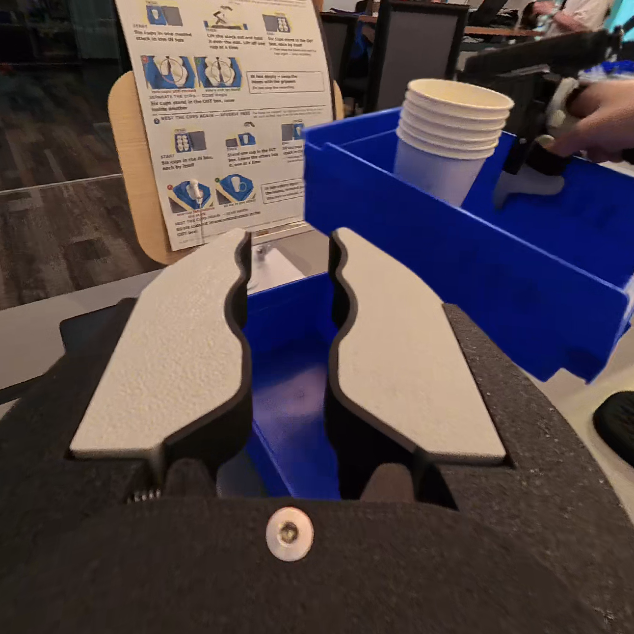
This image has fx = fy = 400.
The range from the camera to the point at x=40, y=119 is 3279mm.
The point at x=117, y=549 appears at a camera distance of 51mm.
The distance from the camera to the point at x=216, y=348 is 82mm.
Comparing the point at x=556, y=215 with the point at x=211, y=196, the object at greater depth is the point at x=211, y=196.
